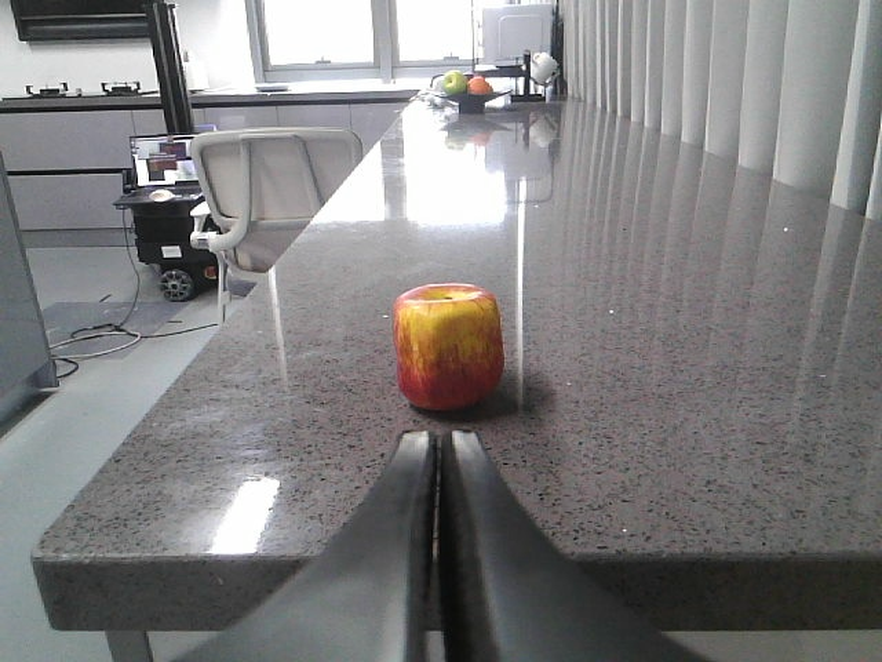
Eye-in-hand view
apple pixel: x=448, y=349
